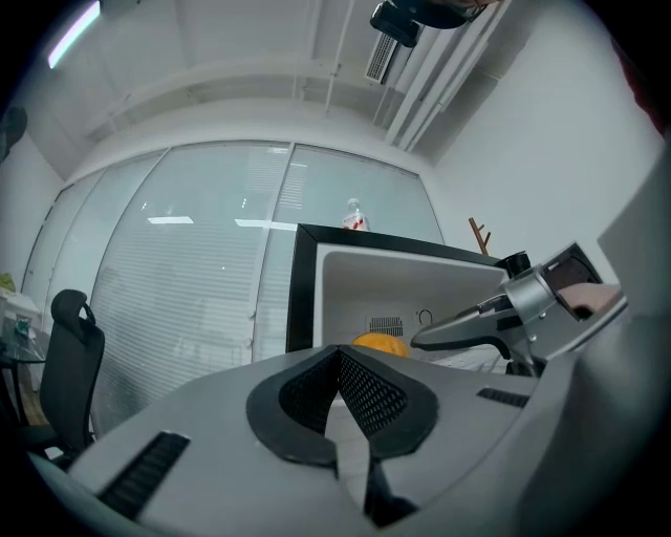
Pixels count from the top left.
The additional distance from the camera to the spot at pixel (415, 229), beyond the spot at pixel (246, 269), is 0.306 metres.
The camera depth at the spot at pixel (243, 180) is 0.762 metres.
Seen from the camera, the spot at pixel (366, 266) lies at a depth of 0.183 metres.
